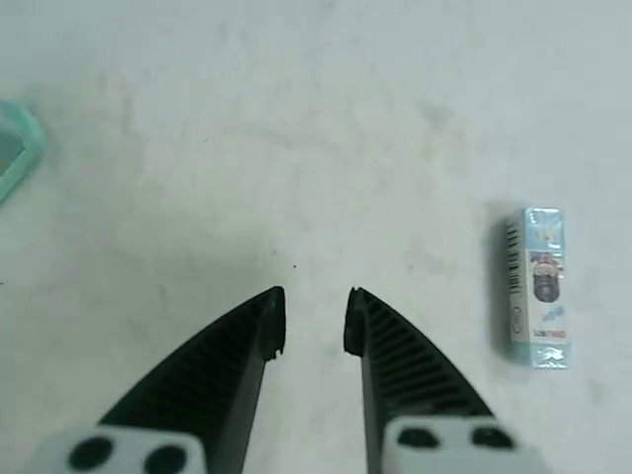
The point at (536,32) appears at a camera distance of 20 centimeters.
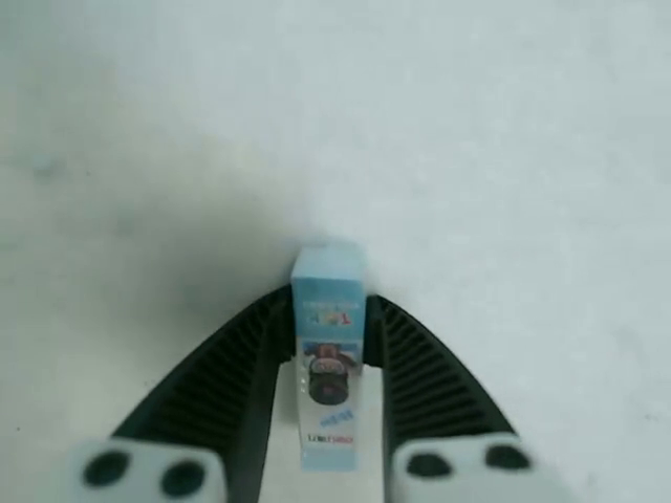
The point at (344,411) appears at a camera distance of 12 centimeters.
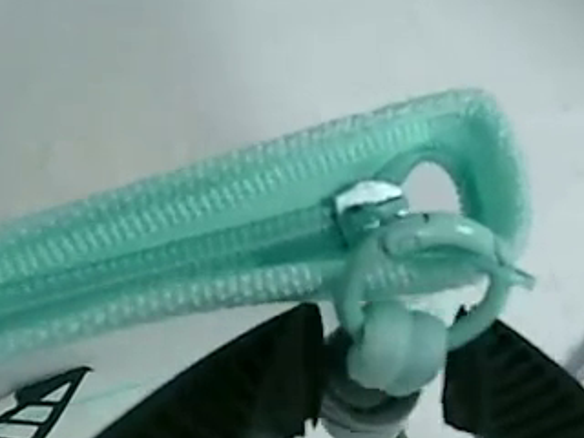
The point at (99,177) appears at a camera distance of 32 centimeters.
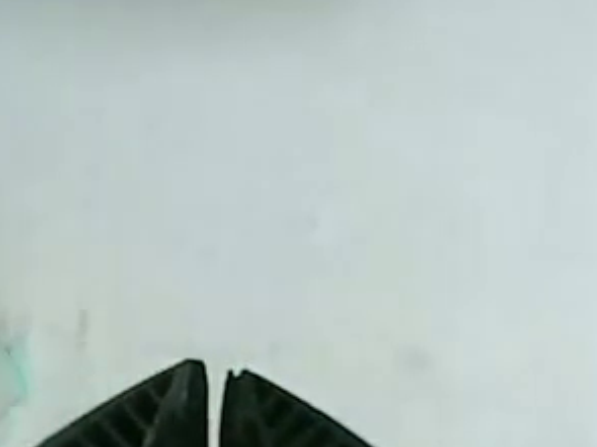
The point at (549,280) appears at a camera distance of 37 centimeters.
